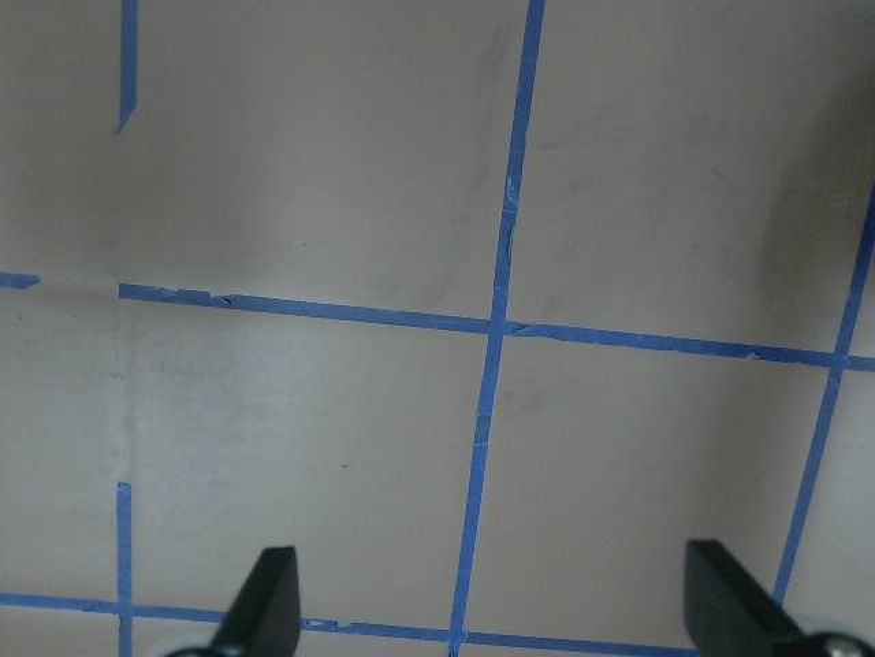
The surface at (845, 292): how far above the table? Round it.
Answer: 0 centimetres
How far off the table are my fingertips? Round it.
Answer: 27 centimetres
